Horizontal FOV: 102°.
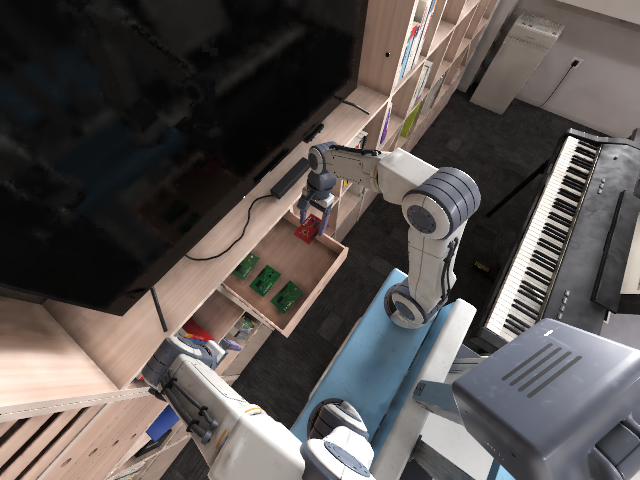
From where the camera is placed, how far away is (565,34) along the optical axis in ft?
7.116

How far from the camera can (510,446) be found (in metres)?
0.213

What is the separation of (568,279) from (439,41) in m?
1.211

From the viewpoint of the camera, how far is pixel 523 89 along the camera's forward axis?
2.607 meters

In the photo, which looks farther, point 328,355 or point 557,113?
point 557,113

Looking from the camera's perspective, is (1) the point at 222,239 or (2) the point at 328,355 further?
(2) the point at 328,355

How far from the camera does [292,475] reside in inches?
9.41

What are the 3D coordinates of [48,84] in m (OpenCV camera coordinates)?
(-0.335, -0.192, 0.323)

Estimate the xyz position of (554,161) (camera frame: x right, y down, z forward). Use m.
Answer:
(1.223, -0.409, 1.362)

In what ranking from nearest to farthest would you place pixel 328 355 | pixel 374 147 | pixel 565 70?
pixel 374 147 < pixel 328 355 < pixel 565 70

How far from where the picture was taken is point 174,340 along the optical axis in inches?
15.88

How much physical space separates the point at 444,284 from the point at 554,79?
3.127 meters

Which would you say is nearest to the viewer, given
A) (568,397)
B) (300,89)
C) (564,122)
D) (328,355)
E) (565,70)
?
(568,397)

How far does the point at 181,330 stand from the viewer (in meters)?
0.794

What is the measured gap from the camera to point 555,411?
21.2 centimetres

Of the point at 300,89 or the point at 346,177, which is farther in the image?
the point at 300,89

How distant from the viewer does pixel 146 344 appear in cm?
67.6

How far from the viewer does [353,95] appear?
1097 mm

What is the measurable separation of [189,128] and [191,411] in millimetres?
482

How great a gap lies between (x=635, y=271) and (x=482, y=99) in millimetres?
2233

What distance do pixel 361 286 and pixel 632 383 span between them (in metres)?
1.636

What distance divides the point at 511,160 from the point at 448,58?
115.1 cm

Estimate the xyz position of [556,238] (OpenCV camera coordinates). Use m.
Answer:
(1.028, -0.007, 1.135)
